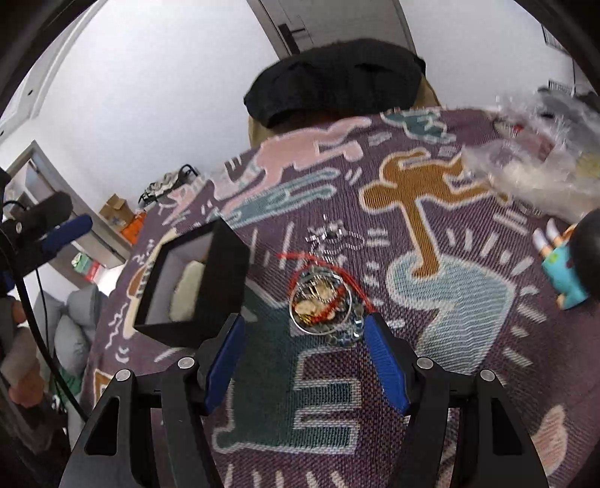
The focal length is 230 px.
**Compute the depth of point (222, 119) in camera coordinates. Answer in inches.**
54.6 inches

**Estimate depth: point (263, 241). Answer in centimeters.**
26.8 centimeters

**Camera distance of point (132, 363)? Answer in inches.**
9.2 inches

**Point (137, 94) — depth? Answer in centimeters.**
107.7 centimeters

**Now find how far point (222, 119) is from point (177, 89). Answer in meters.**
0.446 meters

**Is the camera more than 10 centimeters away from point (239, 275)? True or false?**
true

